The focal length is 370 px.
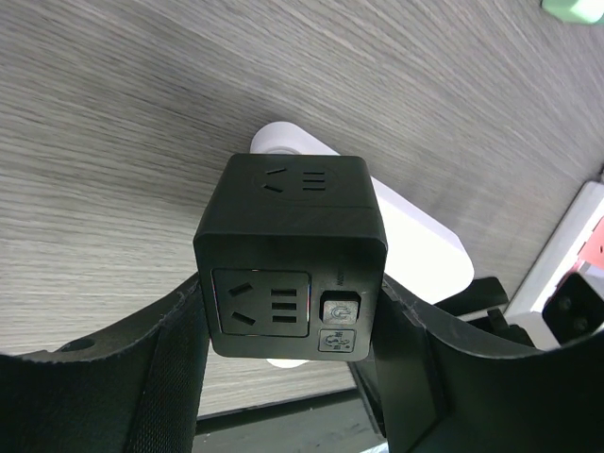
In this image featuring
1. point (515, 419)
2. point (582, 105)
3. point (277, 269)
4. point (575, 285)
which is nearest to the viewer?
point (515, 419)

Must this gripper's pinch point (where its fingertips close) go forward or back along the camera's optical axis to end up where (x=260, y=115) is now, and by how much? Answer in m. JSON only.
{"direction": "forward", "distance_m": 0.030}

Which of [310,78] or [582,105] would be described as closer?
[310,78]

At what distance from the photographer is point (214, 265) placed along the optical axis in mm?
113

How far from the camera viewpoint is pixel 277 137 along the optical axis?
0.176 metres

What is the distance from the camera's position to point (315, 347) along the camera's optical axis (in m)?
0.134

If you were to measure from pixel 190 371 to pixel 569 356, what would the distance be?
0.095m

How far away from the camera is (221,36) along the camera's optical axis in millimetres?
152

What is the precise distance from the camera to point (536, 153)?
0.346 meters

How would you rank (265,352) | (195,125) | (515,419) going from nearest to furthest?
(515,419), (265,352), (195,125)

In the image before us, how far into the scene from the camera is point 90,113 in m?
0.141

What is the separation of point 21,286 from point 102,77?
0.096 meters

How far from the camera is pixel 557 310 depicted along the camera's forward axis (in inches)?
9.58

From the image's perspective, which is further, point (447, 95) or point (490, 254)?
point (490, 254)

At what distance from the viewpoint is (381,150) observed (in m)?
0.235

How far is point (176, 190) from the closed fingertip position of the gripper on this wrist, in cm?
7.1

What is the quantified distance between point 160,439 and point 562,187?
1.560 feet

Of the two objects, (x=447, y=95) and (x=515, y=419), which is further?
(x=447, y=95)

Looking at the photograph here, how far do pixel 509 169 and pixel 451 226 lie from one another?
7.7 cm

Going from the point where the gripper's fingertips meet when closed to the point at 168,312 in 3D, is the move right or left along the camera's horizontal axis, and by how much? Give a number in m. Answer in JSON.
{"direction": "left", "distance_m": 0.031}

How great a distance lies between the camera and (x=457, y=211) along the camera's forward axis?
320mm

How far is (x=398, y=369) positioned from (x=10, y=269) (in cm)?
15.8

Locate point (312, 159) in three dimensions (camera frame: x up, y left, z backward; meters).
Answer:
(0.027, -0.004, -0.148)

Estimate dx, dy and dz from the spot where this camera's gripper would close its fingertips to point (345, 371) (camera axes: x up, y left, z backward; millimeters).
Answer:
(-118, -44, -203)

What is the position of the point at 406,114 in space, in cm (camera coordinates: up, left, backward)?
(7.1, -6.5, -23.1)

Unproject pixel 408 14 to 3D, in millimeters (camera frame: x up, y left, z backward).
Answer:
(114, -56, -196)
